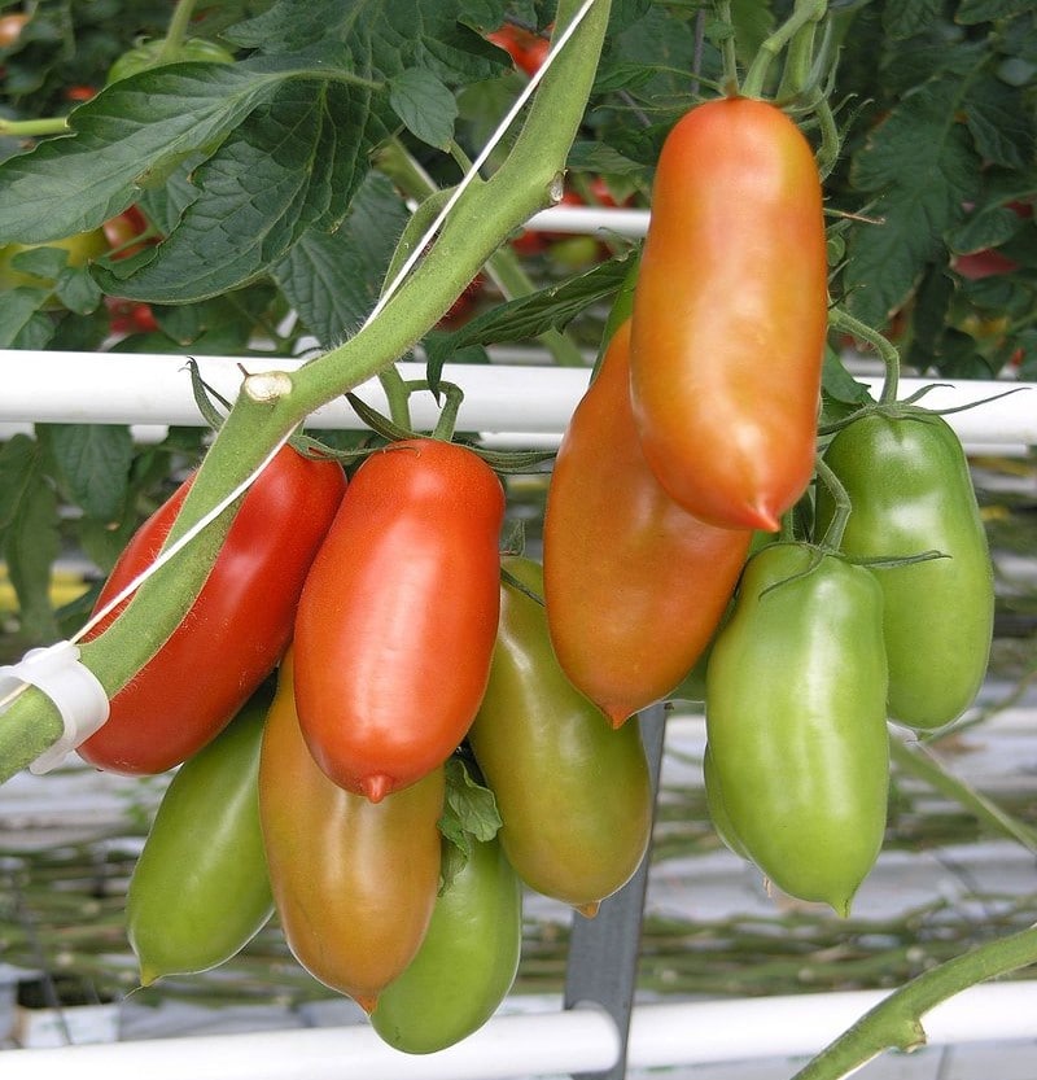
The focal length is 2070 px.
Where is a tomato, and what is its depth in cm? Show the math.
Pixel: (731, 315)
Endpoints: (727, 525), (735, 97)
Apparent size = √((735 − 727)² + (525 − 97)²) = 428 px
Real size ≈ 10.3 cm
Distance from the camera = focal length × real size ÷ apparent size = 2070 × 10.3 ÷ 428 = 49.8 cm
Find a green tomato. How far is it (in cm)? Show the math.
Pixel: (803, 720)
Endpoints: (795, 543), (810, 899)
Apparent size = √((810 − 795)² + (899 − 543)²) = 356 px
Real size ≈ 9.9 cm
Distance from the camera = focal length × real size ÷ apparent size = 2070 × 9.9 ÷ 356 = 57.6 cm
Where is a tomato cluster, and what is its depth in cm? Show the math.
Pixel: (561, 635)
Endpoints: (134, 947), (885, 402)
Apparent size = √((885 − 134)² + (947 − 402)²) = 928 px
Real size ≈ 26.2 cm
Distance from the camera = focal length × real size ÷ apparent size = 2070 × 26.2 ÷ 928 = 58.4 cm
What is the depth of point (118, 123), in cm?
64.7
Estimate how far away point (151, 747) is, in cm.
60.4
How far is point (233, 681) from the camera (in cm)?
60.8
